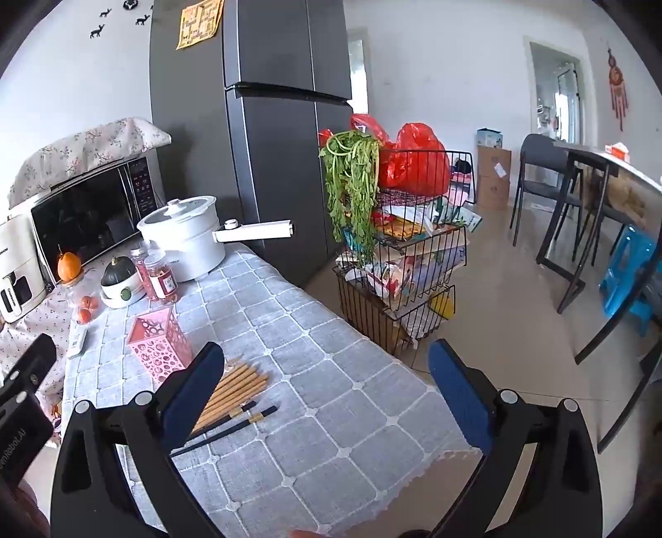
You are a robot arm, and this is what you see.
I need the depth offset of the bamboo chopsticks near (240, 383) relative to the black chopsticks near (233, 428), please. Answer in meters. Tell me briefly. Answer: 0.065 meters, approximately.
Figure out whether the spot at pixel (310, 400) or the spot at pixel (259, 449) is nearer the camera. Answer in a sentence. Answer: That's the spot at pixel (259, 449).
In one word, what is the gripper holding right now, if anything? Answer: Nothing
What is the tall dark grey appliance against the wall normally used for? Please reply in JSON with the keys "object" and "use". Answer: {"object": "refrigerator", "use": "keeping food and drinks cold"}
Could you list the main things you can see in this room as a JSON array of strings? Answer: ["refrigerator", "microwave", "white pot with a long handle", "pink basket", "light wooden sticks", "black sticks", "grey tablecloth", "wire basket rack", "red plastic bags", "green trailing plant", "black chairs", "blue stool", "cardboard boxes", "red dreamcatcher"]
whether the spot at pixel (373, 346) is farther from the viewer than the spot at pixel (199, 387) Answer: yes
